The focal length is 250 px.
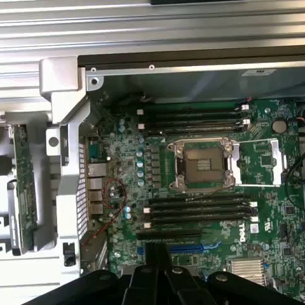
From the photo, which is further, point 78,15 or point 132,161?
point 78,15

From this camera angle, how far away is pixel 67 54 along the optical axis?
14.85 inches

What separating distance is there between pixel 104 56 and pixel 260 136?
0.262 meters

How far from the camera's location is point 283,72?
26.7 centimetres

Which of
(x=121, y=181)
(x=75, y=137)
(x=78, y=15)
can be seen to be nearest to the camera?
(x=75, y=137)

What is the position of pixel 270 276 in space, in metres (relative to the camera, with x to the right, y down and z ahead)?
(0.167, 0.175, 0.361)

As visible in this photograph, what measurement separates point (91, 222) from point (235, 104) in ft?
0.851

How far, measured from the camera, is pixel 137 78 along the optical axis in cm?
23.4

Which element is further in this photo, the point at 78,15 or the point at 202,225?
the point at 78,15

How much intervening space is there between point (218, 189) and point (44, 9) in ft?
1.263

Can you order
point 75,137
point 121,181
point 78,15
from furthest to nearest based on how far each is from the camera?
point 78,15
point 121,181
point 75,137

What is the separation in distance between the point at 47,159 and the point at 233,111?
0.929ft

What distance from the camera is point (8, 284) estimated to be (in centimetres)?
34.9

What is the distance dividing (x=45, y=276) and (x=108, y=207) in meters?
0.142

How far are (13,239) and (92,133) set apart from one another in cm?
16.2

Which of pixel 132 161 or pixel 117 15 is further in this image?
pixel 117 15

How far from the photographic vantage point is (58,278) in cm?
35.4

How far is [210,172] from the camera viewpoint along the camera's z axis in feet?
1.190

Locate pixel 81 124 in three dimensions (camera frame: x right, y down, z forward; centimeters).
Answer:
(-6.5, -2.5, 22.7)

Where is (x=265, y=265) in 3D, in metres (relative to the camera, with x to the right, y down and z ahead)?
(0.160, 0.160, 0.362)

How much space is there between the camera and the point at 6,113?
36.7 centimetres

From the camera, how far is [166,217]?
0.355 m

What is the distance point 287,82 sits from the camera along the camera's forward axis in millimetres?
309
